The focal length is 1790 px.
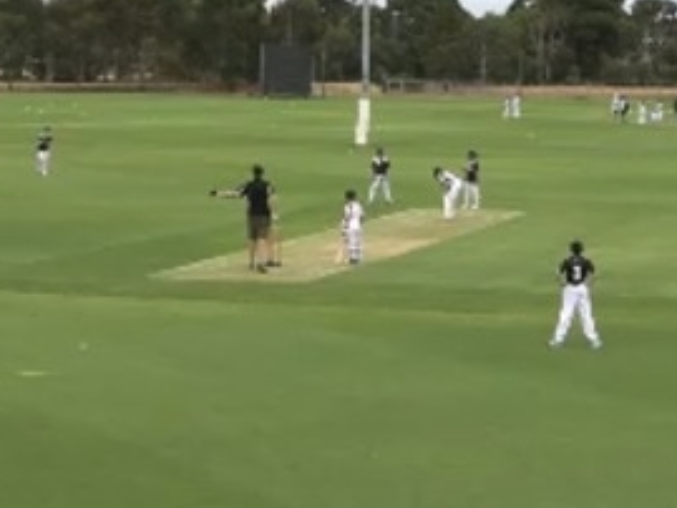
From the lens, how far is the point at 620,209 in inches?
1847

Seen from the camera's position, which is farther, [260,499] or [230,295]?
[230,295]

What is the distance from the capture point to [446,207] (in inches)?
1707

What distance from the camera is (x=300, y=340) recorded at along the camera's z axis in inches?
982

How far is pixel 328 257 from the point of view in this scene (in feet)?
115

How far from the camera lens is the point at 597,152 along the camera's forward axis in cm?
7466

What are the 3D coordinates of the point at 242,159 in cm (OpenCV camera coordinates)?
(-348, -343, 6509)

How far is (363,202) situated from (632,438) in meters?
30.2

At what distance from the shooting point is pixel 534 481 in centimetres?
1662

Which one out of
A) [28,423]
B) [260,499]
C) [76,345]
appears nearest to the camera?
[260,499]

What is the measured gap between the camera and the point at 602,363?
23.3 m

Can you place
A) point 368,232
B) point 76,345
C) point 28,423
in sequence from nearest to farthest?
point 28,423 < point 76,345 < point 368,232

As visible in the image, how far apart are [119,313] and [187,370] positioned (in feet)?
17.6

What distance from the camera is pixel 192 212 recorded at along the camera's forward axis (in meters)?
44.6

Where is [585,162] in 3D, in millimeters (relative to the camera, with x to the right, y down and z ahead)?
(9317, -3470, 67315)

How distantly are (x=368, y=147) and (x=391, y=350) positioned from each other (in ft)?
166

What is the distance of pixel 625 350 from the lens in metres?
24.3

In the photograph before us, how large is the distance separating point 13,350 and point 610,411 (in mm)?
8292

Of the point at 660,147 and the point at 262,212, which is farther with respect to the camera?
the point at 660,147

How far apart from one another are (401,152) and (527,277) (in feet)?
131

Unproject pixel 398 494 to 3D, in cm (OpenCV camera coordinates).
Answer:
(54, 216, 1609)

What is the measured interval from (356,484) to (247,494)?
3.54 ft

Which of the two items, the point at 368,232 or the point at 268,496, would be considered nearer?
the point at 268,496
